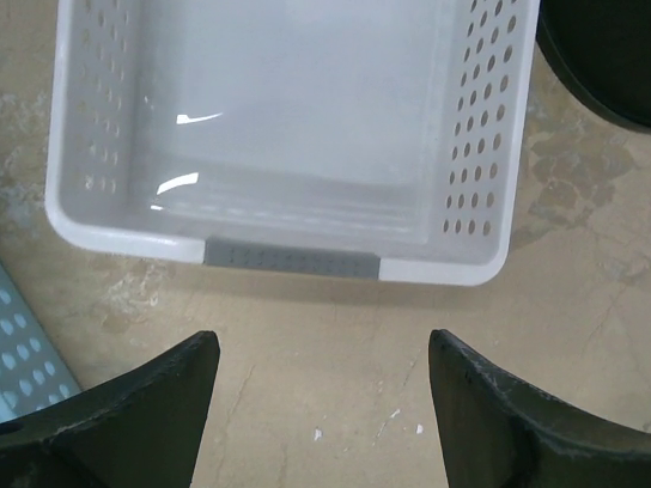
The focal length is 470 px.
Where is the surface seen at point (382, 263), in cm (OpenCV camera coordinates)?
(2.7, 0.9, 21.6)

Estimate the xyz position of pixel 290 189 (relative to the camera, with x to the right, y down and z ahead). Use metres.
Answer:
(-0.021, -0.033, 0.289)

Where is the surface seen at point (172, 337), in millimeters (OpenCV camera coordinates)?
(-93, 58, 286)

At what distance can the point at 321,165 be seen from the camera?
11.46 inches

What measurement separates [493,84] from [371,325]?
0.162 m

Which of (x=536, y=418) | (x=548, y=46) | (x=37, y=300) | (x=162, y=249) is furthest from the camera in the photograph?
(x=548, y=46)

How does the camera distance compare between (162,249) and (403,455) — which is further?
(403,455)

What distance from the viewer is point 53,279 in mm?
274

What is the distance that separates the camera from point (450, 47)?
0.978 ft

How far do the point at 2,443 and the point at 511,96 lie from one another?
0.762 feet

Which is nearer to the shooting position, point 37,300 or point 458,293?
point 37,300

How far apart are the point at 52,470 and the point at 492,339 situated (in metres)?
0.301

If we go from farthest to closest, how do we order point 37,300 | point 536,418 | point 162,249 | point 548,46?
point 548,46 > point 37,300 > point 162,249 > point 536,418

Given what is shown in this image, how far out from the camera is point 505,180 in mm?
222

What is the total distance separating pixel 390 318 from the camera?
0.307 metres

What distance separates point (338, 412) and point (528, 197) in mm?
196

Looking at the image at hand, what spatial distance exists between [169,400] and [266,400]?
0.203 meters

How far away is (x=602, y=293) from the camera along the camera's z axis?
1.084 feet

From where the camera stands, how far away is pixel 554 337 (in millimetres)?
326

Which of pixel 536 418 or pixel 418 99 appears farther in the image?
pixel 418 99

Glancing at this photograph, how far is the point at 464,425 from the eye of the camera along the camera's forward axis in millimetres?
102

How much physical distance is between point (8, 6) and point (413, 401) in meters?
0.334

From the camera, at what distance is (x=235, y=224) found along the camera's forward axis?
287 millimetres
